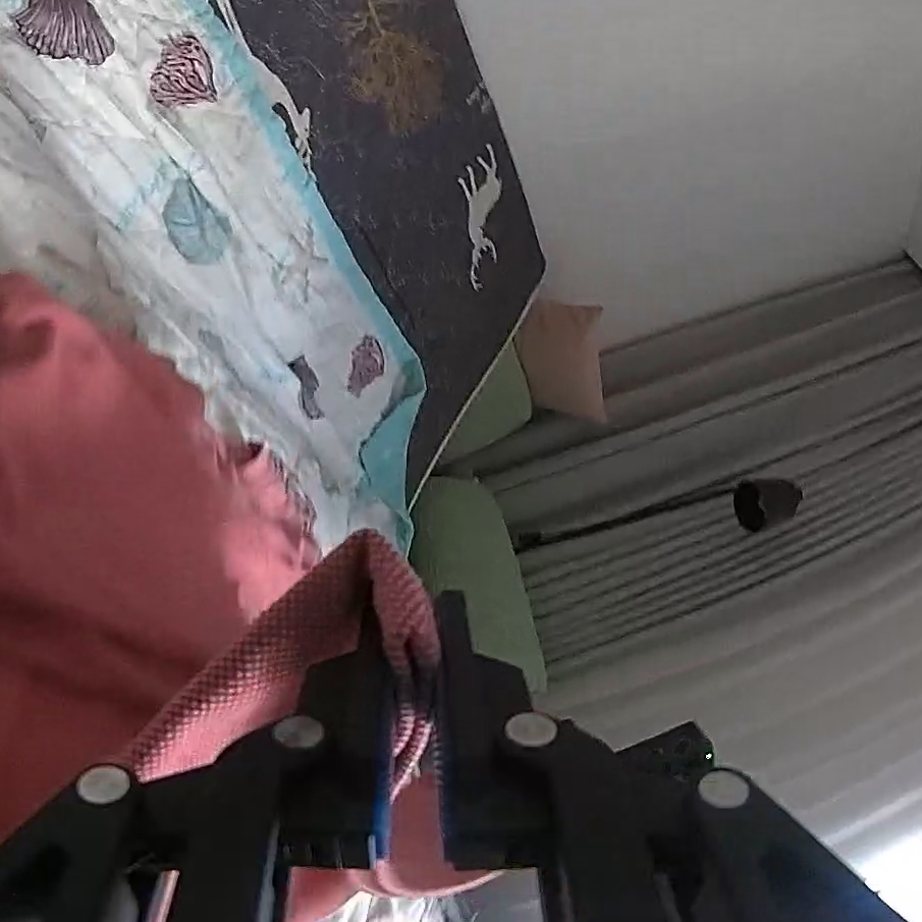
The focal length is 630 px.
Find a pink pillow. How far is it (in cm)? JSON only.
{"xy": [556, 344], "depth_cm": 147.8}
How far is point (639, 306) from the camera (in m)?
1.70
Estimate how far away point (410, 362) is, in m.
1.10
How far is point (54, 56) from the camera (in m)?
0.37
